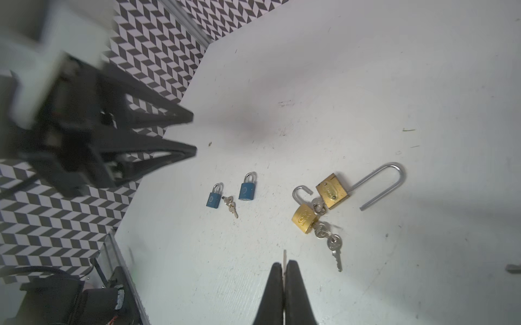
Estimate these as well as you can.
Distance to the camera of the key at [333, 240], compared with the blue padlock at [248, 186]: closer.
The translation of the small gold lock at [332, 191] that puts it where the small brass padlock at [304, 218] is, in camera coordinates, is 2.8 centimeters left, 2.9 centimeters down and 0.7 centimeters forward.
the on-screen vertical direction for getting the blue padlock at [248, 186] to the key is down
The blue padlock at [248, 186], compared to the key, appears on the left side in the image.
